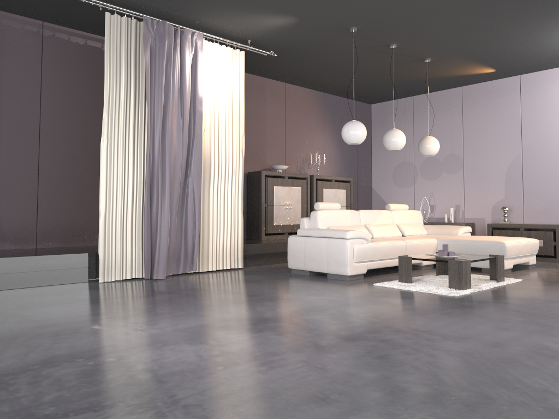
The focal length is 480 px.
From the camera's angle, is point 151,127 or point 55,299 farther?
point 151,127

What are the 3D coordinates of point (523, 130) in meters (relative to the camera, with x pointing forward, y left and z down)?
(7.90, -3.98, -0.90)

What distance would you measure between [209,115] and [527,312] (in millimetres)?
4028

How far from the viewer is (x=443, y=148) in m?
8.92

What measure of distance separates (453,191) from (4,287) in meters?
7.16

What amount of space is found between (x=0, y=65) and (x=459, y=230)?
6.16 m

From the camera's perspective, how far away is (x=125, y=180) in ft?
17.0

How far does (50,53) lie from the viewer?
19.1ft

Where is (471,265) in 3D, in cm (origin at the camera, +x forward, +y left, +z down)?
(599, -238, 99)

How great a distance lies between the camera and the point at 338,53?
6.92 metres

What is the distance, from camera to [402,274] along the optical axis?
4946mm

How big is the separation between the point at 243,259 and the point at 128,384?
420cm

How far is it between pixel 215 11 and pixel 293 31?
3.52 feet

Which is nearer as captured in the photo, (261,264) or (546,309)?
(546,309)

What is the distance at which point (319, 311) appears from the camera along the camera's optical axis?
356cm

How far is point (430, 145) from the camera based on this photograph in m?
6.94

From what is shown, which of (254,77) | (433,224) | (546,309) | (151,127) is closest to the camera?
(546,309)

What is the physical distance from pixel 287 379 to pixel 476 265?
14.8 feet

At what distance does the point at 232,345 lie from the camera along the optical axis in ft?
8.70

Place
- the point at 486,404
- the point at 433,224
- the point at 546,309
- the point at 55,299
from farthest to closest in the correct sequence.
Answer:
the point at 433,224
the point at 55,299
the point at 546,309
the point at 486,404

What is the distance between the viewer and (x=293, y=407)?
1801mm

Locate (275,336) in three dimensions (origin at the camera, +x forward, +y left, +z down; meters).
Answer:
(2.83, 0.02, 0.89)

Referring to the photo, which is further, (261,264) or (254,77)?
(254,77)
